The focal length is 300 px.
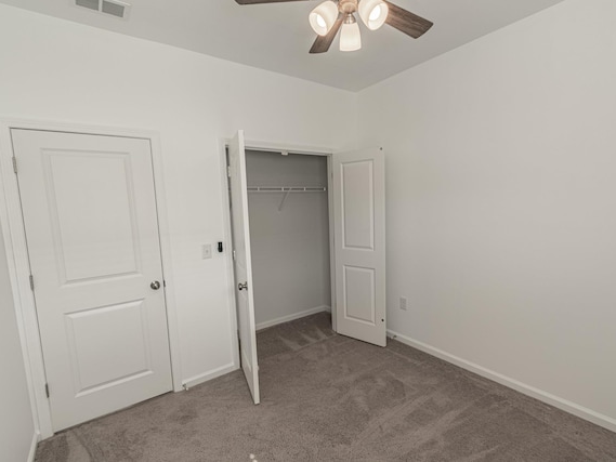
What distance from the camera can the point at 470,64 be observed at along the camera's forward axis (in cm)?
236

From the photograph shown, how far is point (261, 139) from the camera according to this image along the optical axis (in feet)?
9.08

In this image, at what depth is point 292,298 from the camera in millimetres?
3956

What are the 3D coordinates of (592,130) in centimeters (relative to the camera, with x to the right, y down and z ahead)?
(176, -62, 181)

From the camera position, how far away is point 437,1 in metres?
1.83

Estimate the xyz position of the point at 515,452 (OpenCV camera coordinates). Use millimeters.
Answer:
(1221, 1302, 1730)

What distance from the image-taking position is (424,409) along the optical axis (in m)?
2.12

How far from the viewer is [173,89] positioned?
2349mm

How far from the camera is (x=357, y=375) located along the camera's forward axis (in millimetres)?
2575

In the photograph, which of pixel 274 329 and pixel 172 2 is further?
pixel 274 329

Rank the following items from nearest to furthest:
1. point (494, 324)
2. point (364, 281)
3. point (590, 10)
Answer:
point (590, 10), point (494, 324), point (364, 281)

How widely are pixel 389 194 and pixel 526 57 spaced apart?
4.91 feet

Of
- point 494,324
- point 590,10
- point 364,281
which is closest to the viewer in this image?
point 590,10

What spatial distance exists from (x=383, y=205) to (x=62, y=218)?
99.2 inches

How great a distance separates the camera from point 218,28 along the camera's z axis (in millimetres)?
2105

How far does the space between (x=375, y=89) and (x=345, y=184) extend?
3.50ft

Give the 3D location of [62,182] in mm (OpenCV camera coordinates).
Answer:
(-1597, -317, 2004)

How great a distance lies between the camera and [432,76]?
104 inches

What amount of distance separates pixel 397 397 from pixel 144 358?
1.96 metres

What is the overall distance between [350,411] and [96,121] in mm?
2677

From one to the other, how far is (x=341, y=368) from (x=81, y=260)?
221cm

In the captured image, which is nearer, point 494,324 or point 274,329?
point 494,324

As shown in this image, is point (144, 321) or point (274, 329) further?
point (274, 329)
